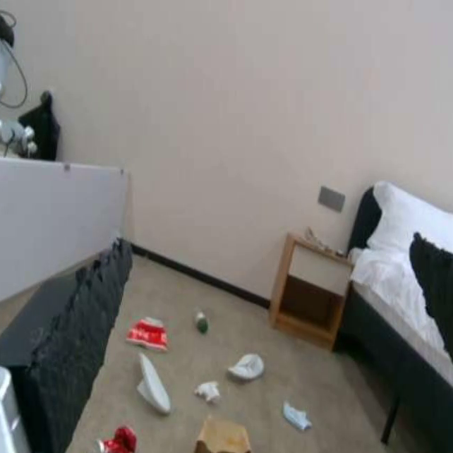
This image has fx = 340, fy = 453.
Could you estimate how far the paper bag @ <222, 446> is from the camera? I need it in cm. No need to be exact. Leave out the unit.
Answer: 94
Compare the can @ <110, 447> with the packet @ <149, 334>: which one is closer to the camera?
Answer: can
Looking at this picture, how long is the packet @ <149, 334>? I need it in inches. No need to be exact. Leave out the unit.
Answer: 6
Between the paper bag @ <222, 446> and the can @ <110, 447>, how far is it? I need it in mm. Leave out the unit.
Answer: 292
